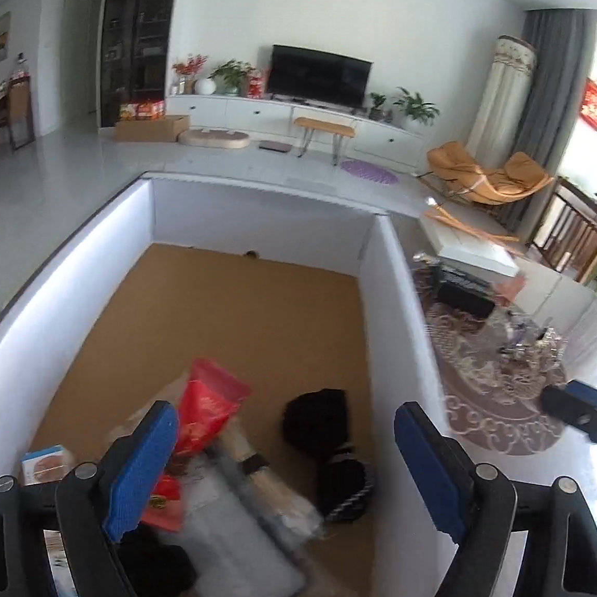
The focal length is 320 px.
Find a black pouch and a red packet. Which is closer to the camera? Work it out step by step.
Black pouch: at (333, 454), depth: about 24.3 cm
Red packet: at (209, 417), depth: about 21.0 cm
Depths: 21.0 < 24.3
Closer to the camera: red packet
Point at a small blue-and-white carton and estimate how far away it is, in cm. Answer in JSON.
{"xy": [45, 464], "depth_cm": 17.5}
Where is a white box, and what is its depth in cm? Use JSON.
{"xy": [387, 293], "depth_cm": 31.3}
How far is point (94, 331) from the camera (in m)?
0.299
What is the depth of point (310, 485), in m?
0.231
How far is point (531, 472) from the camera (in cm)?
25.0
